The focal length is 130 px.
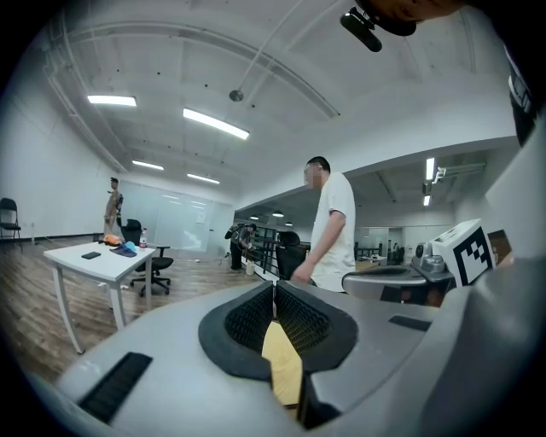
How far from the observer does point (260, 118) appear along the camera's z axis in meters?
2.573

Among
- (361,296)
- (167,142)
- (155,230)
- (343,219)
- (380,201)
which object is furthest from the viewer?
(380,201)

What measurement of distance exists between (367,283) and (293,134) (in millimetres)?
3606

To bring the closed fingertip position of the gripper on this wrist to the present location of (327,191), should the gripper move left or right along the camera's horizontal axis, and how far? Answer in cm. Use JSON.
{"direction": "right", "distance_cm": 32.7}

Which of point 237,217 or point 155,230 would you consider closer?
point 155,230

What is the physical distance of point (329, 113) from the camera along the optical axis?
1943 millimetres

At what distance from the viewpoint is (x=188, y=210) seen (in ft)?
16.201

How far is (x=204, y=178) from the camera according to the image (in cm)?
438.5

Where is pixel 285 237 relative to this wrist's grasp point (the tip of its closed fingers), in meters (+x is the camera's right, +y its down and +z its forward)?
(0.099, 0.138, 1.176)

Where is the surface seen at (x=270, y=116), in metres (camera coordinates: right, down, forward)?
(-0.109, -2.335, 2.493)

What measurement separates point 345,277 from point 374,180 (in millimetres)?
5365

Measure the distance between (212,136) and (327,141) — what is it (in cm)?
323.0

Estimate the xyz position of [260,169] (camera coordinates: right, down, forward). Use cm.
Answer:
(-50.0, -175.1, 438.9)

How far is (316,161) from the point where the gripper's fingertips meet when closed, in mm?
1093

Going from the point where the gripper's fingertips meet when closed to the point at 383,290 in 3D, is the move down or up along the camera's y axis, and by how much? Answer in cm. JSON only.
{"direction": "down", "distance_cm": 2.8}

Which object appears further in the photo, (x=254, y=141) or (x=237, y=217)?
(x=237, y=217)

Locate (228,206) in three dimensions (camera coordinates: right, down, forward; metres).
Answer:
(-2.230, -0.567, 5.970)

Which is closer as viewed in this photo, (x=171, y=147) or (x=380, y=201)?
(x=171, y=147)

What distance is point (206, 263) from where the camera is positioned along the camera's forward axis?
3595 mm

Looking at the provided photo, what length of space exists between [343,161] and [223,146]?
3652 millimetres

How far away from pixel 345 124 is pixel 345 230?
2225mm

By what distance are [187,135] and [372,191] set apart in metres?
7.135

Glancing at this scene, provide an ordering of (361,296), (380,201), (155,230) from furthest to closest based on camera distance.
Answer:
(380,201) → (155,230) → (361,296)

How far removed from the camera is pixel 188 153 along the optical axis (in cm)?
409.2

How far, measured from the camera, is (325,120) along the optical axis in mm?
2191

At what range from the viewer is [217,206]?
18.599 feet

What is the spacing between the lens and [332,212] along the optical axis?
2.255 ft
